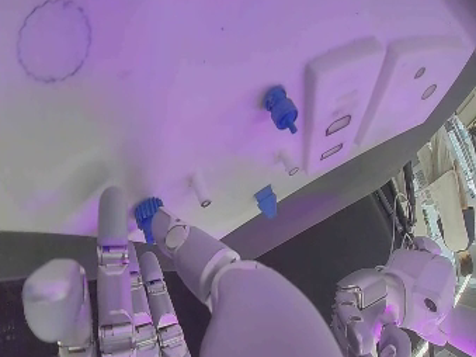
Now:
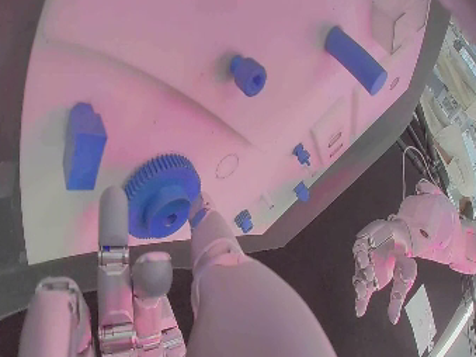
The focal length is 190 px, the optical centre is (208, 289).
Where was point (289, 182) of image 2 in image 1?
[253, 177]
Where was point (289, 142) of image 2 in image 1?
[261, 68]
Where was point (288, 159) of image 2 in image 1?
[253, 117]
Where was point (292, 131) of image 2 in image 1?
[271, 36]
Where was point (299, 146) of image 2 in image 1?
[280, 94]
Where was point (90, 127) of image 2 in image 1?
moved
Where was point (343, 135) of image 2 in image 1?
[349, 127]
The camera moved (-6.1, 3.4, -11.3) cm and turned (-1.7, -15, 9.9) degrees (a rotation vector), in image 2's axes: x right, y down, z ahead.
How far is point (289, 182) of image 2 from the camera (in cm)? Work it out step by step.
Match in image 1: (253, 177)
Lens distortion: too large to triangulate
Estimated depth: about 25.5 cm
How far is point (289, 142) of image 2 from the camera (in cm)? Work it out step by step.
Match in image 1: (261, 68)
Lens distortion: too large to triangulate
Estimated depth: about 16.8 cm
